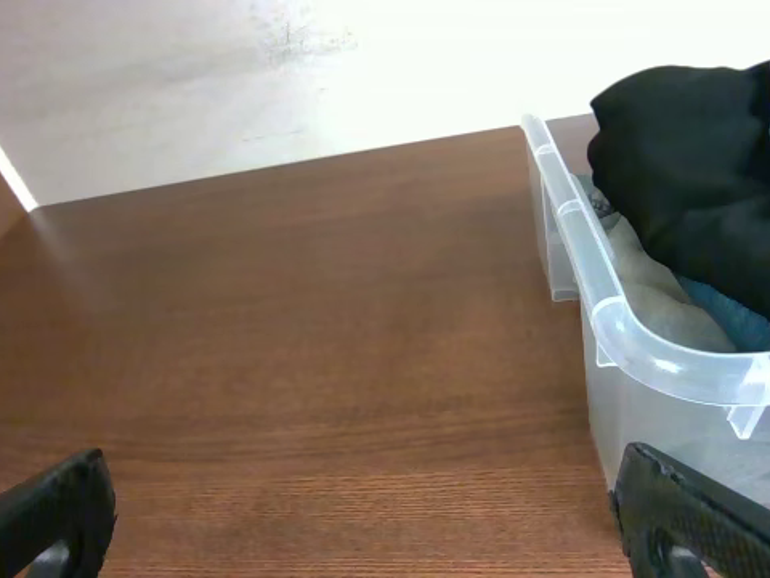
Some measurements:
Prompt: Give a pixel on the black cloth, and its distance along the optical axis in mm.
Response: (722, 161), 246 mm

